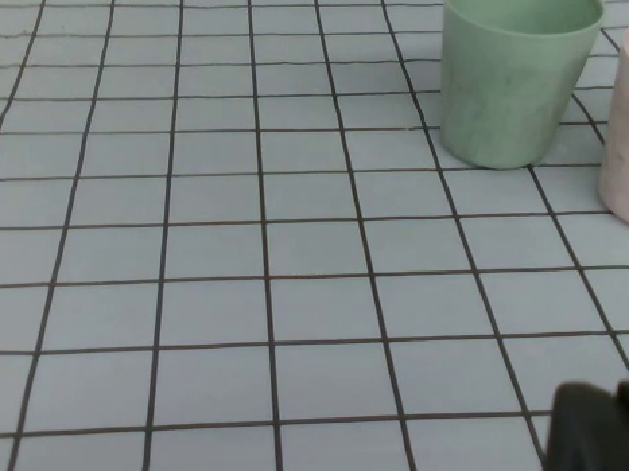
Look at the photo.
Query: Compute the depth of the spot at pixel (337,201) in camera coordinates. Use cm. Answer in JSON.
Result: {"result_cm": 38.0}
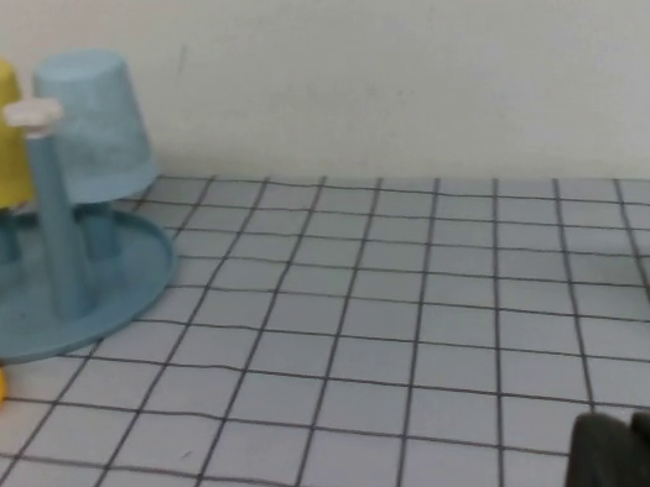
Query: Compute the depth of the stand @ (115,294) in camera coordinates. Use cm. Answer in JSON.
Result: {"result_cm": 43.9}
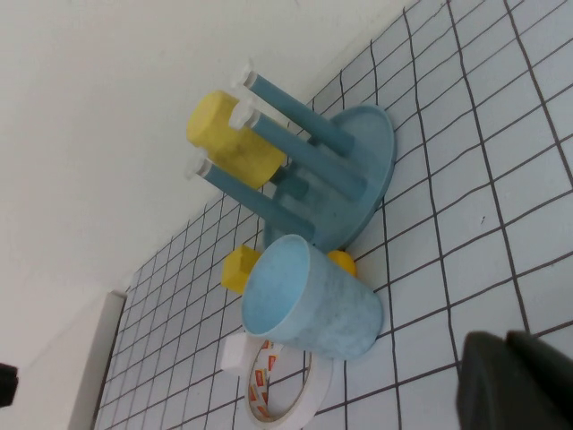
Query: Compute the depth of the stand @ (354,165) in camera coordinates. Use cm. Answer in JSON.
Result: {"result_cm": 45.8}
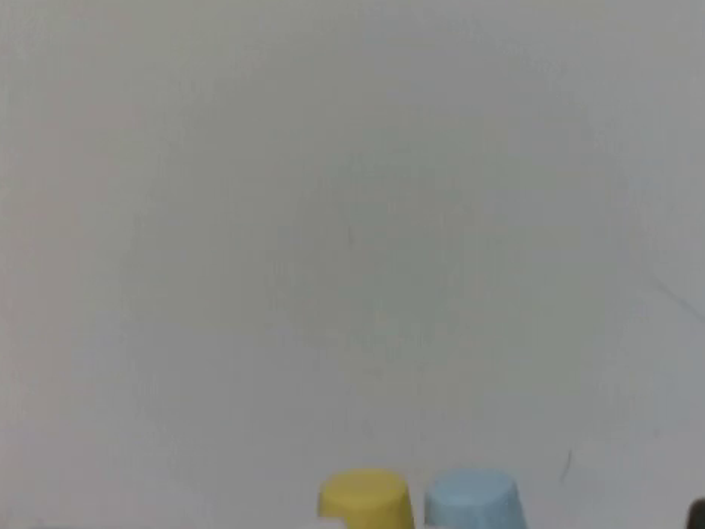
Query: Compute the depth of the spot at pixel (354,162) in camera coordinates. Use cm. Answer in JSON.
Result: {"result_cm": 60.7}
